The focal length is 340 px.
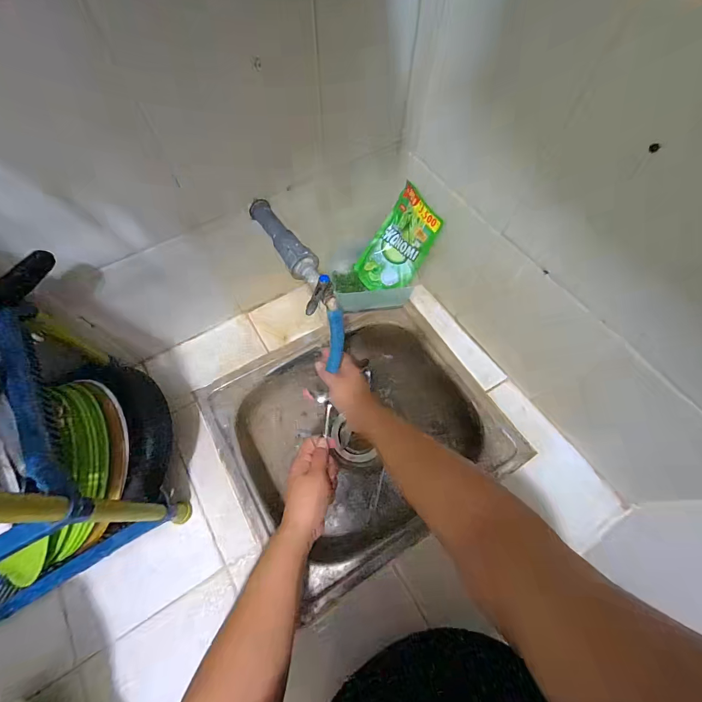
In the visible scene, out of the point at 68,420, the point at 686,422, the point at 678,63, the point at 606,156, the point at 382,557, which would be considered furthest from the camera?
the point at 382,557

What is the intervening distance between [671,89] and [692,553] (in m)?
0.728

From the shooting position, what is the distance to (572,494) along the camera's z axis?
533 mm

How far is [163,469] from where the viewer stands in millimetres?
468

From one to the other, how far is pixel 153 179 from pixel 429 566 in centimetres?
64.5

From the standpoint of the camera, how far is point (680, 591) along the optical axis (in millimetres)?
629

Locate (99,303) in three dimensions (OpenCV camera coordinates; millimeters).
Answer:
(-368, -69, 497)

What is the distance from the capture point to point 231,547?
49.9cm

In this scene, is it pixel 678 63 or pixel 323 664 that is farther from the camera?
pixel 323 664

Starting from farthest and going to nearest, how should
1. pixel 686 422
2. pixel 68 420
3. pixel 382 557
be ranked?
1. pixel 382 557
2. pixel 68 420
3. pixel 686 422

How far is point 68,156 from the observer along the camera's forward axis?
36.1cm

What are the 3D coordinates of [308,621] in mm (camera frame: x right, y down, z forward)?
(-59, 370, 466)

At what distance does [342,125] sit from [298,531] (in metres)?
0.558

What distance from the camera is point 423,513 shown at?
38.3cm

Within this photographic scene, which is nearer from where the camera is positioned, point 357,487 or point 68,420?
point 68,420

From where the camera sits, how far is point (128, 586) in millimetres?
469

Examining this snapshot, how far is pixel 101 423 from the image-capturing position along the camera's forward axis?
44.3 centimetres

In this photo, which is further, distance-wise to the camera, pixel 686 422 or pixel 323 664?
pixel 323 664

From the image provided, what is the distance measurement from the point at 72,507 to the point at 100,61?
465 mm

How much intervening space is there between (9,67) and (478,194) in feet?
1.686

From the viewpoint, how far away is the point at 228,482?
533mm

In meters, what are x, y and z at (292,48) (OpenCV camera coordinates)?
(-0.079, -0.410, 0.461)

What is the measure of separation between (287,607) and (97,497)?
0.268 metres
